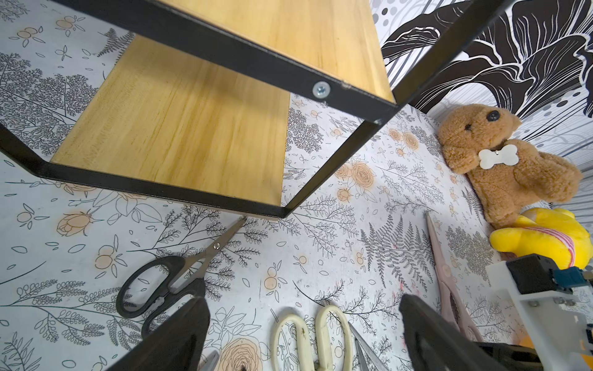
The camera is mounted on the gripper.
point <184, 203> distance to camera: 21 centimetres
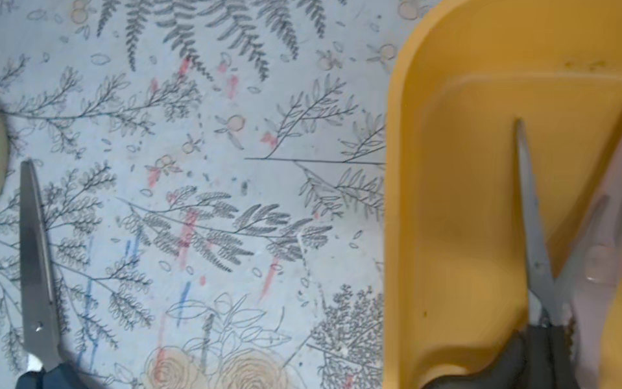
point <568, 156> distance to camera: 20 centimetres
